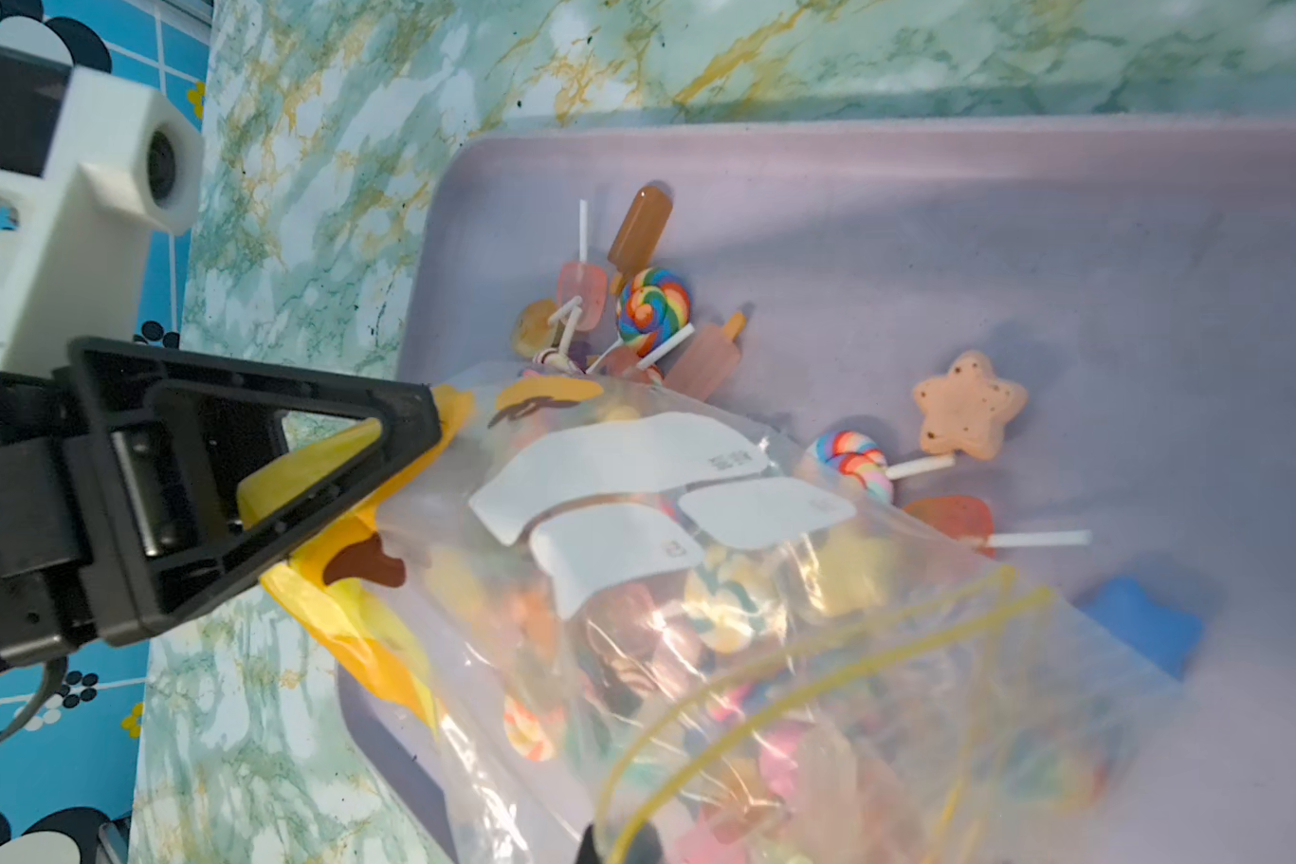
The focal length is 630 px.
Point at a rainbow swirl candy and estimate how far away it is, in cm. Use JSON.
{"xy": [653, 301], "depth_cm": 21.6}
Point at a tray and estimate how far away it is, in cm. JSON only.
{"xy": [1216, 281], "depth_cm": 13.2}
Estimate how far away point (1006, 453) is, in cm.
15.4
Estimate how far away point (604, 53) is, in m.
0.249
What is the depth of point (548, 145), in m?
0.257
